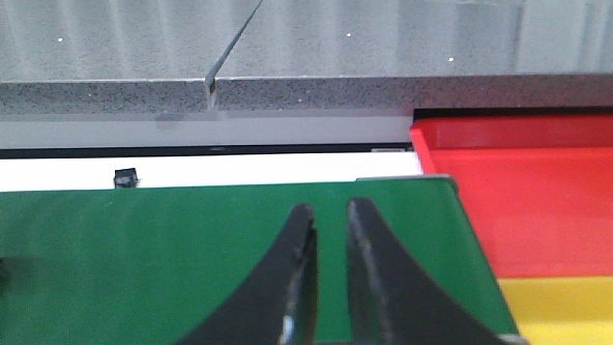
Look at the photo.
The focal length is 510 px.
Prompt: To keep a napkin apart from the yellow tray near x=587, y=319, which side of the photo, right or left, should it be placed on?
Response: left

Prompt: If the left and right halves of the photo were swapped, would the part of the red tray near x=562, y=191 end up in the right half?
Response: no

